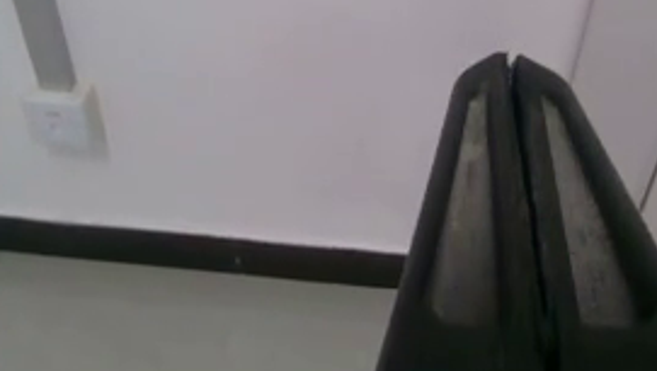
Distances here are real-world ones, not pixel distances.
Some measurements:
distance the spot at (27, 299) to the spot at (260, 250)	25cm
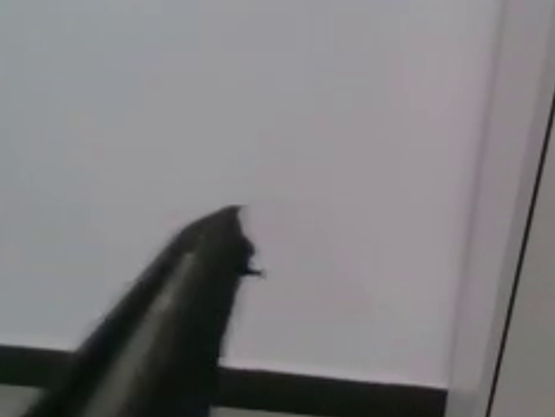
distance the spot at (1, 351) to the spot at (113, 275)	16cm
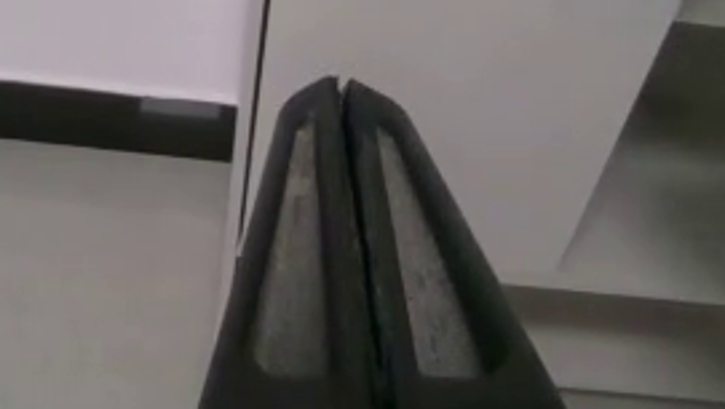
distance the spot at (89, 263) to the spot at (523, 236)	32cm
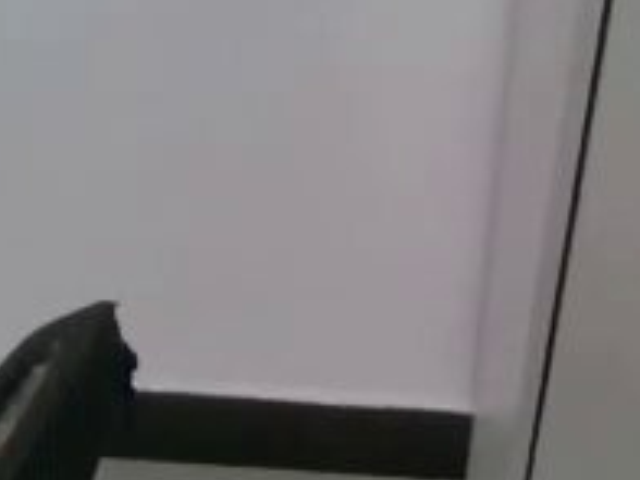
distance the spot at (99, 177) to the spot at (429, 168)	19cm
